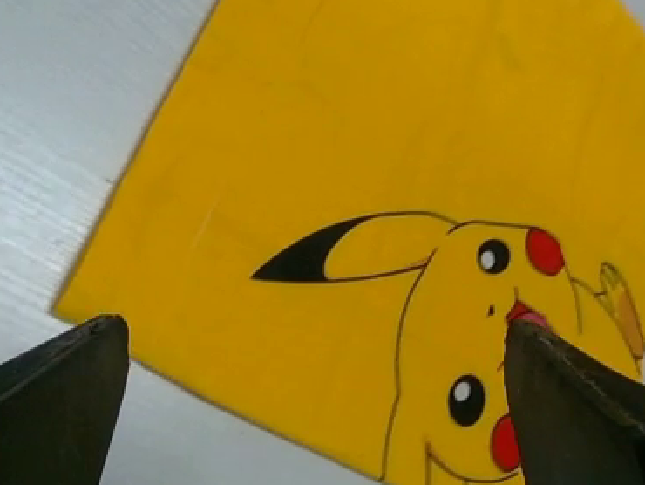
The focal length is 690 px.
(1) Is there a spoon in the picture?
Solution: No, there is no spoon in view.
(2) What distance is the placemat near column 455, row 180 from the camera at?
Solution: 0.398 m
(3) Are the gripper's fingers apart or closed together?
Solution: The gripper's fingers are apart.
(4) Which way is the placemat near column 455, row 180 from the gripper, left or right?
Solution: right
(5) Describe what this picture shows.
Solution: A flat yellow item printed with a Pikachu character lies on a pale surface, with two dark gripper fingers at the lower edges of the view.
